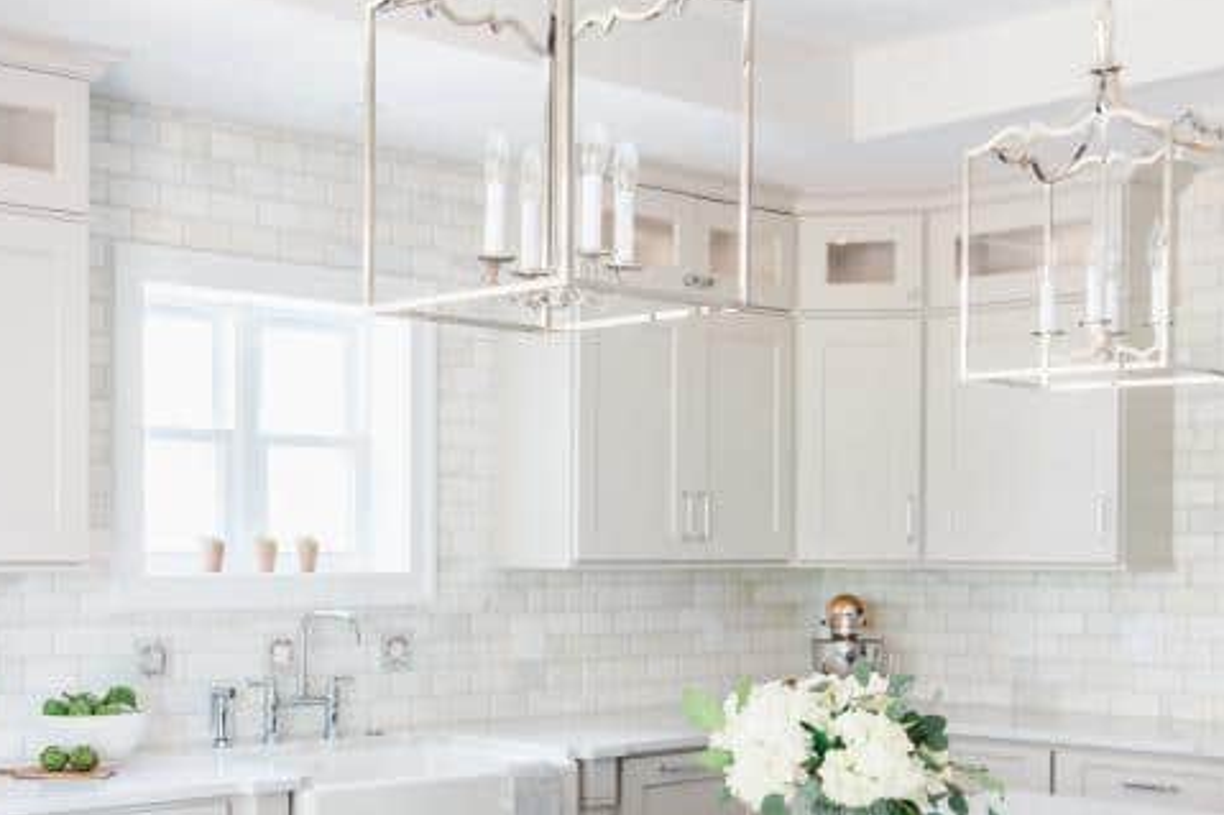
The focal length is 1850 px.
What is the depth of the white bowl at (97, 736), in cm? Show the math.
Edges: (27, 741), (147, 737)
Physical size ≈ 30.0 cm
Size in pixels = √((147 - 27)² + (741 - 737)²) = 120 px
Distance = focal length · physical size / size in pixels = 1850 · 30.0 / 120 = 462.5 cm
